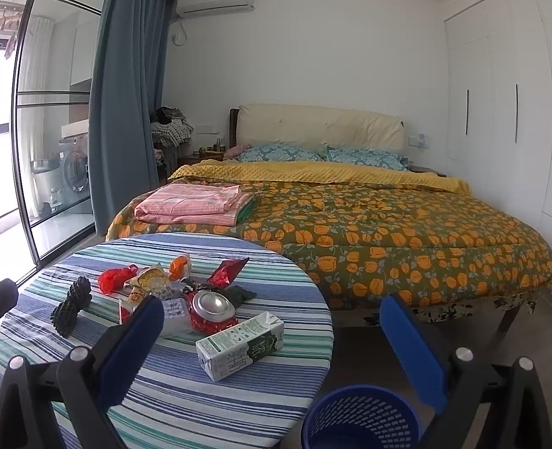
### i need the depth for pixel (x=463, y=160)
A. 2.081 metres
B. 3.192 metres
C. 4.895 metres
A

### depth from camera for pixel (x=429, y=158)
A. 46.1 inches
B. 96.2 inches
B

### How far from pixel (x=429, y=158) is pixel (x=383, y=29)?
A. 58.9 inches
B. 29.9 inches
A

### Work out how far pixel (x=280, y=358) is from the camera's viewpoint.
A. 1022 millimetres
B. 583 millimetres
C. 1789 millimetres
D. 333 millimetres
D

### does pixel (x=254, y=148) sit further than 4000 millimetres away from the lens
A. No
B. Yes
A

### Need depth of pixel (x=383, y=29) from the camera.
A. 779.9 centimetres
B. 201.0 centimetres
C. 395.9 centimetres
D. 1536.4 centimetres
B

